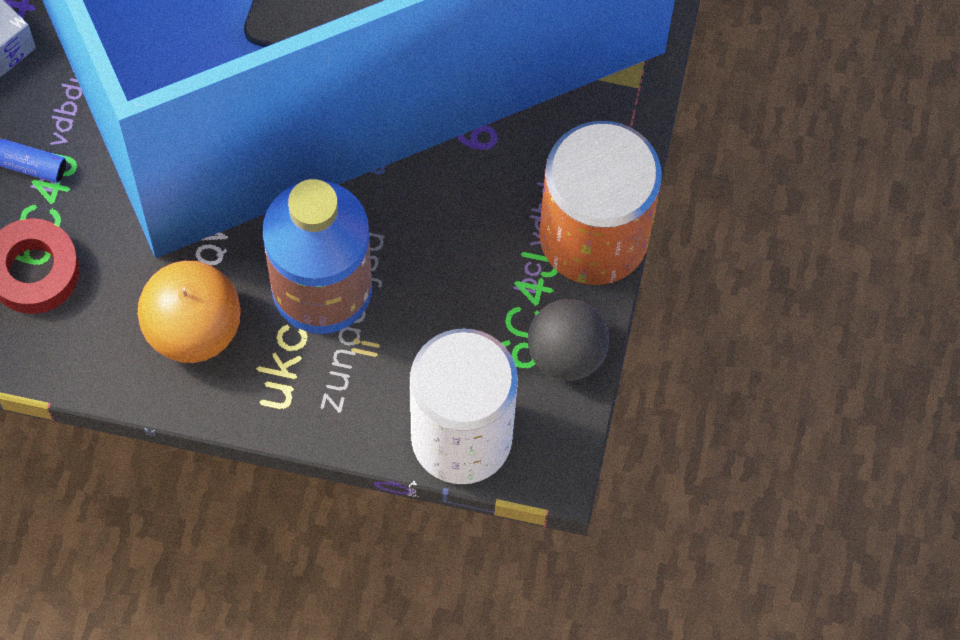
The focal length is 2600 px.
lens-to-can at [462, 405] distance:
1.6 m.
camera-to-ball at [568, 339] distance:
1.7 m.
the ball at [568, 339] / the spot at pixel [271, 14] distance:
0.3 m.
